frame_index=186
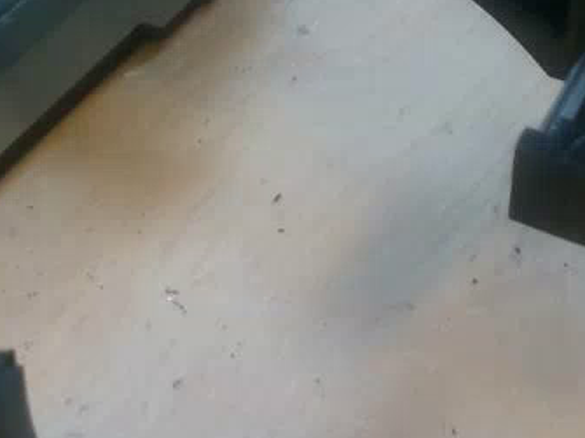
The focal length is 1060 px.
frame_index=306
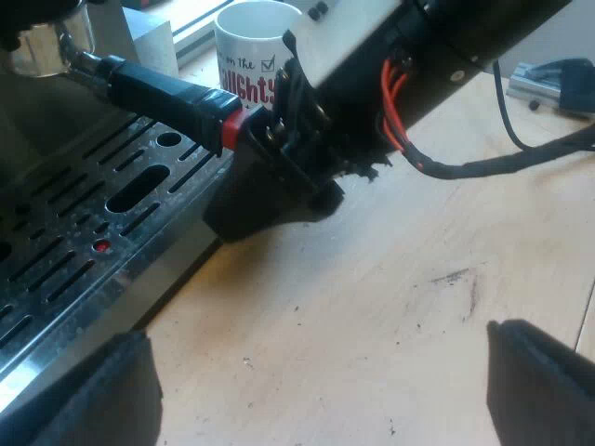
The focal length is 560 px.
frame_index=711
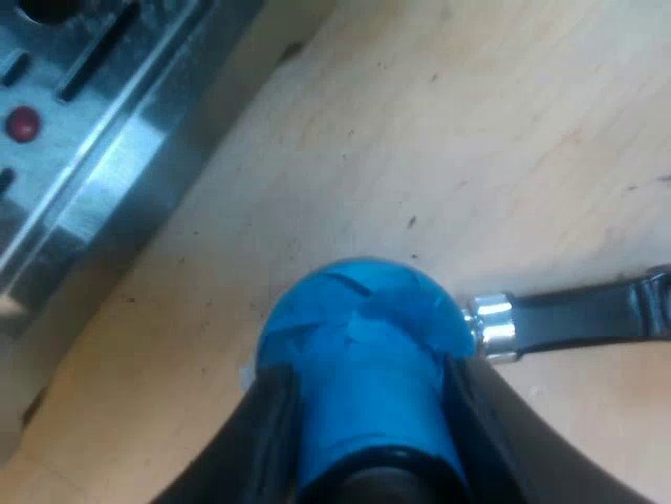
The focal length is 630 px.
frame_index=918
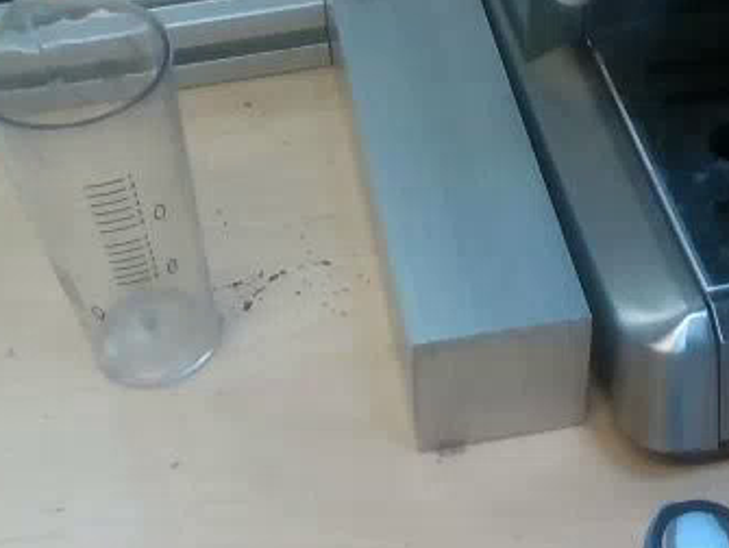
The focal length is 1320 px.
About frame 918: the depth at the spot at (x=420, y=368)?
Approximately 14.3 in.

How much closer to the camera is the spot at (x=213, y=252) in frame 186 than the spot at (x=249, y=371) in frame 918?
2.6 in.

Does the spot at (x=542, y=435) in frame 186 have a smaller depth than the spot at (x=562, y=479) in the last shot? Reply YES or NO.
YES.

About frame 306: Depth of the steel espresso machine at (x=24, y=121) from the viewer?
Approximately 15.4 in.

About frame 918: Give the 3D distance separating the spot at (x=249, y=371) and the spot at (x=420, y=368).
Approximately 3.0 in.

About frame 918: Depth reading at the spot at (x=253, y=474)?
Approximately 15.4 in.

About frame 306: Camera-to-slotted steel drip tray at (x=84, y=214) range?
Approximately 14.9 in.

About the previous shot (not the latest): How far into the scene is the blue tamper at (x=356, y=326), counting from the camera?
Approximately 4.9 in.

